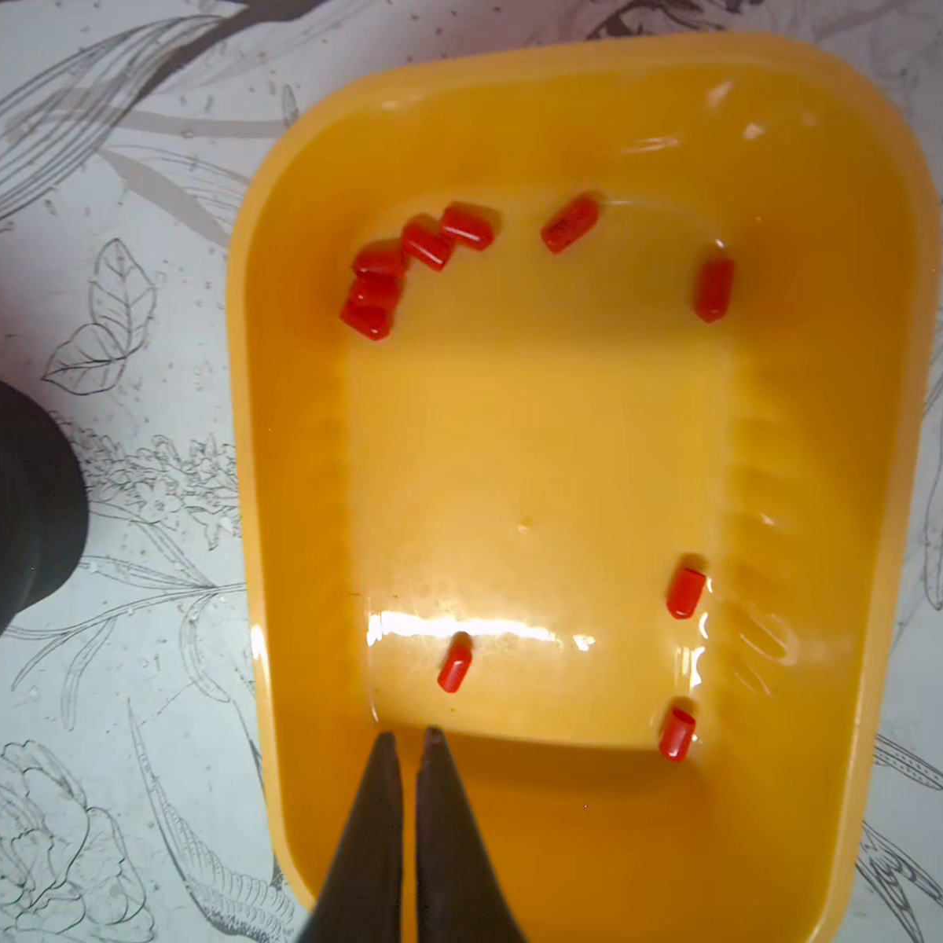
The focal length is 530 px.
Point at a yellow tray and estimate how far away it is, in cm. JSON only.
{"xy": [253, 490], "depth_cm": 14.7}
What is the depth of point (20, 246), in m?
0.219
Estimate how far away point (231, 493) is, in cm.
22.4
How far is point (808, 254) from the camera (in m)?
0.147
